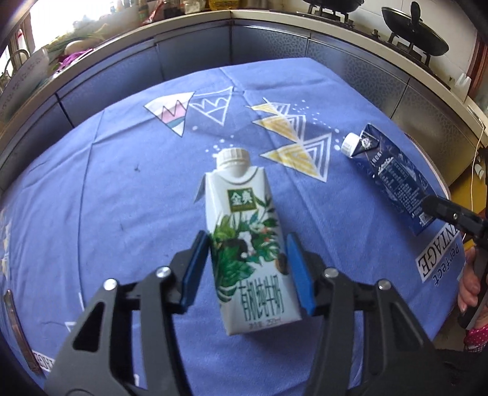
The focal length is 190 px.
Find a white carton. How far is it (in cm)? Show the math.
Position in the image: (244, 219)
Edge pixels: (211, 247), (281, 230)
Apparent size = sqrt((281 - 211)**2 + (247 - 230)**2) = 72 px
Actual size ~ 4.6 cm
Depth = focal length * actual size / apparent size = 190 * 4.6 / 72 = 12.1 cm
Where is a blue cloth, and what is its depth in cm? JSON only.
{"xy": [121, 182], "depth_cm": 18.9}
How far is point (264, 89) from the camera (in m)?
0.27
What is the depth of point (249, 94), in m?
0.26
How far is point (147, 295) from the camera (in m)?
0.06
